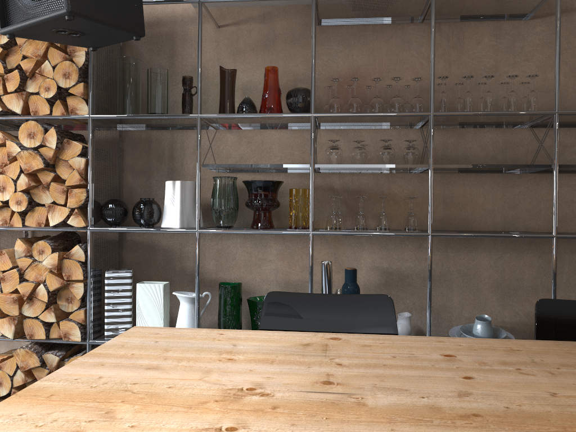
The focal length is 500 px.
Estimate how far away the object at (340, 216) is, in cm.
265.6
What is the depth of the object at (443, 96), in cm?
244.7
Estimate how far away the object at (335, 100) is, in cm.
249.3
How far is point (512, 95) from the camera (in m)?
2.385
